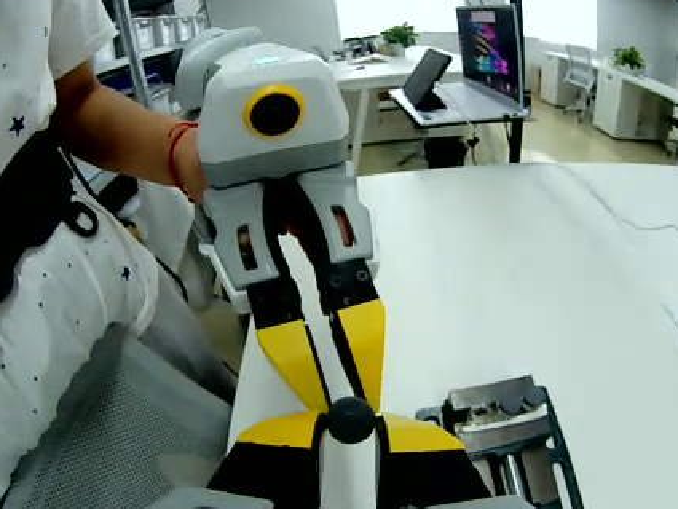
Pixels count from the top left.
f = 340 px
Subtracting the depth of the spot at (x=610, y=114) from that of the spot at (x=533, y=39) gives 2.6 feet.
Measured from the camera, the stopper located at (x=348, y=418) is 0.4 feet away.
Between the spot at (x=340, y=67) and the spot at (x=583, y=16), the lens is nearest to the spot at (x=340, y=67).
Of the spot at (x=184, y=366) and the spot at (x=560, y=377), the one nearer the lens is the spot at (x=560, y=377).
The estimated depth of the spot at (x=595, y=401) from the camera is 0.8 feet.
A straight line from the spot at (x=533, y=39) to the stopper located at (x=348, y=418) would be 15.7 feet long.
